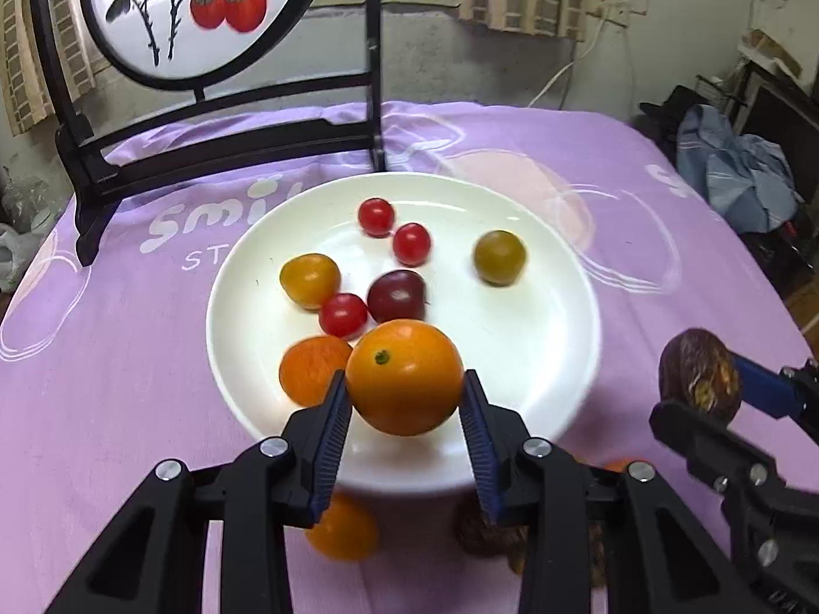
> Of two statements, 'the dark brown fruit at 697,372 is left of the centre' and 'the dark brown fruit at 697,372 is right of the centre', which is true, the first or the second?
the second
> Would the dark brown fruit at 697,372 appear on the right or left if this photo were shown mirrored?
left
